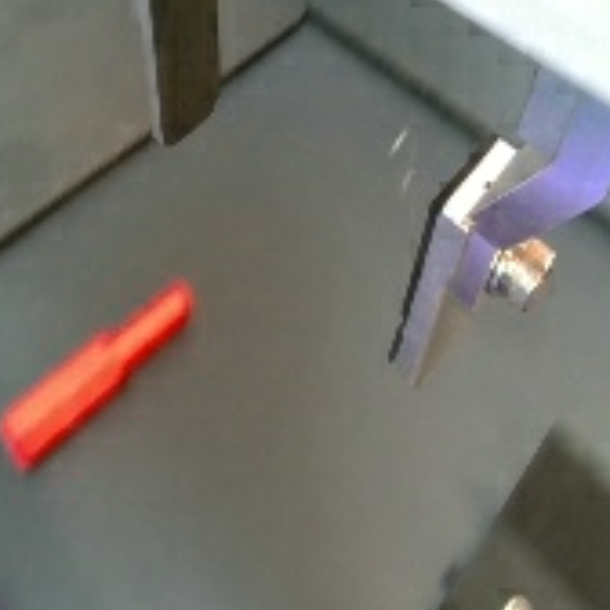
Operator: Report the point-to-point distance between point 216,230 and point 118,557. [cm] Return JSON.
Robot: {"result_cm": 15.6}
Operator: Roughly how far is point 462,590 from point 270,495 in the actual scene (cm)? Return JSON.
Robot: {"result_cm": 8.7}
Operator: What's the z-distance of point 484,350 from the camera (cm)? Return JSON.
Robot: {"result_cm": 31.0}
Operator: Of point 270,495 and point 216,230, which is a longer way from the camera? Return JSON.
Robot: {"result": "point 216,230"}
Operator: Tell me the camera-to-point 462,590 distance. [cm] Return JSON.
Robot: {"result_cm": 23.9}
